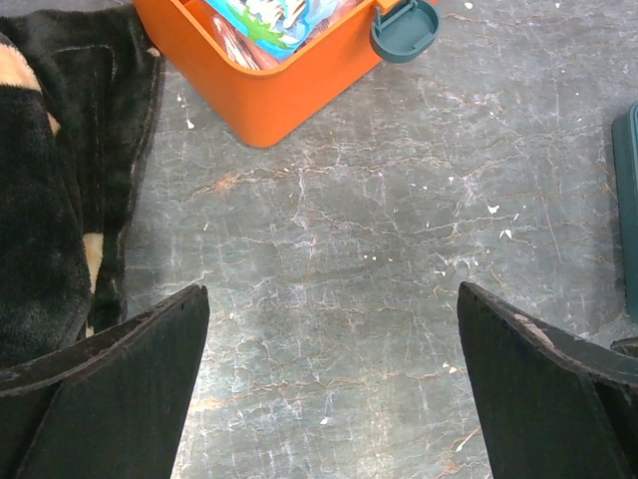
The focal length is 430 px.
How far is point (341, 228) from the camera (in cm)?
35.5
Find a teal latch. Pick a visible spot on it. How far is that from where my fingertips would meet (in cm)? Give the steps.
Where the fingertips would meet: at (331, 294), depth: about 14.9 cm
Teal latch: at (405, 29), depth: about 27.2 cm
Ahead = object depth - fingertip depth = 27.2 - 14.9 = 12.3 cm
Right of the fingertips: about 4.5 cm
Down from the fingertips: about -15.3 cm
Total distance = sqrt(ahead^2 + right^2 + down^2) = sqrt(12.3^2 + 4.5^2 + (-15.3)^2) = 20.1 cm
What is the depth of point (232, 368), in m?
0.322
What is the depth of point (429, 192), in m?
0.373
